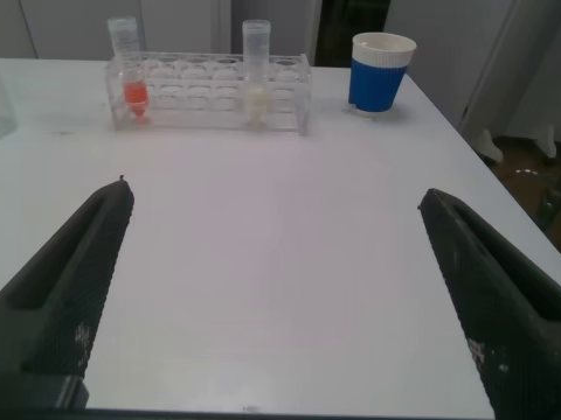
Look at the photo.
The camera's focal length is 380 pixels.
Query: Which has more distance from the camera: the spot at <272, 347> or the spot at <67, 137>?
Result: The spot at <67, 137>
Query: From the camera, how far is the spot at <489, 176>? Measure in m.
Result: Roughly 0.43 m
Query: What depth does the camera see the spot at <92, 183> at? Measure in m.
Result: Roughly 0.36 m
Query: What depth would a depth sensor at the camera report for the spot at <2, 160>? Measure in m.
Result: Roughly 0.38 m
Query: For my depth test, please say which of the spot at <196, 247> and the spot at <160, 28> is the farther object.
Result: The spot at <160, 28>
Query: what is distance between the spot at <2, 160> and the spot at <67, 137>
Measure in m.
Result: Roughly 0.07 m
